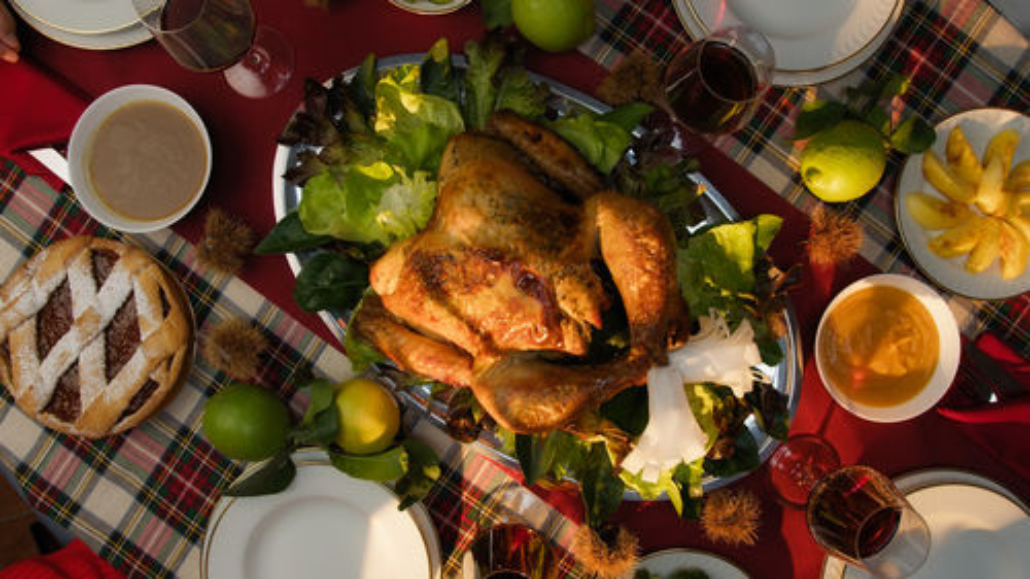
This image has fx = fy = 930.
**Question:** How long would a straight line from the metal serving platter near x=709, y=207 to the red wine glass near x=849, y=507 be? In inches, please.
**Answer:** 12.0 inches

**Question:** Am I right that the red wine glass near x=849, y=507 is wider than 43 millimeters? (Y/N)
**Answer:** Y

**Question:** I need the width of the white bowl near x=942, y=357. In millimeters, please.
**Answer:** 135 millimeters

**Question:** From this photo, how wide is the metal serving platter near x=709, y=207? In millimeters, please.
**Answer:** 339 millimeters

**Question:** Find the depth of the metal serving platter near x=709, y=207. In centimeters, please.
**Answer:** 86.7 centimeters

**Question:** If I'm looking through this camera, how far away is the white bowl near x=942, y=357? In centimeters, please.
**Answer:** 86.6 centimeters

